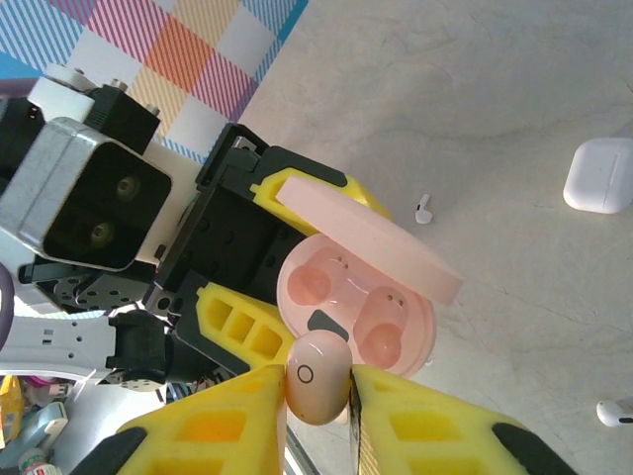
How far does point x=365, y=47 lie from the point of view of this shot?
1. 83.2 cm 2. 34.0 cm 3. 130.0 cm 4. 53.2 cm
4.
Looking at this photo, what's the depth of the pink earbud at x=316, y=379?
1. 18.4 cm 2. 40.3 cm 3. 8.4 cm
3.
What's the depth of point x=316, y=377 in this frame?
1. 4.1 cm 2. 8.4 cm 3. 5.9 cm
2.
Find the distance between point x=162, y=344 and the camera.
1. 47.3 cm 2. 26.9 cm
1.
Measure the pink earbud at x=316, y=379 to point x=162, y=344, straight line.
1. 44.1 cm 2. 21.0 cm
1.
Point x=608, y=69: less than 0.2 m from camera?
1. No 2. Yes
1.
